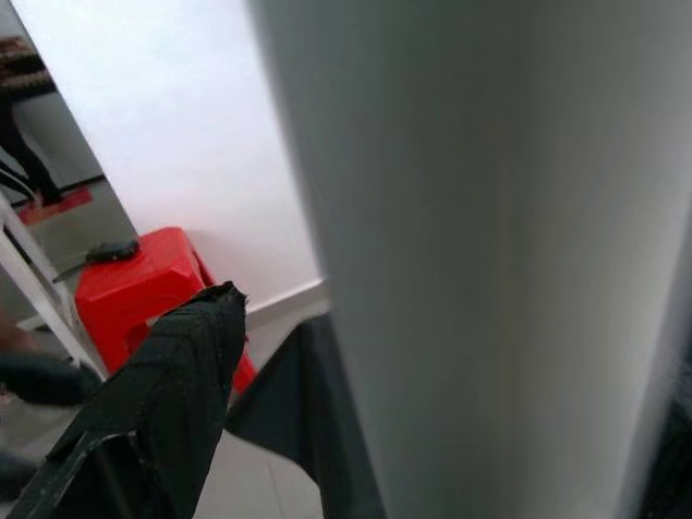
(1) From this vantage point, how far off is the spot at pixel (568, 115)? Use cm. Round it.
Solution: From the viewpoint of this photo, the spot at pixel (568, 115) is 6 centimetres away.
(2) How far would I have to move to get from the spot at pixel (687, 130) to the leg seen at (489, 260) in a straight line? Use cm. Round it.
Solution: As the crow flies, the spot at pixel (687, 130) to the leg seen at (489, 260) is 4 centimetres.
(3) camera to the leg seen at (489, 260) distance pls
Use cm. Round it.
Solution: The range from the camera to the leg seen at (489, 260) is 8 centimetres.
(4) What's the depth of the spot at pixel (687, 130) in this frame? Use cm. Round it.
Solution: In this image, the depth of the spot at pixel (687, 130) is roughly 7 centimetres.
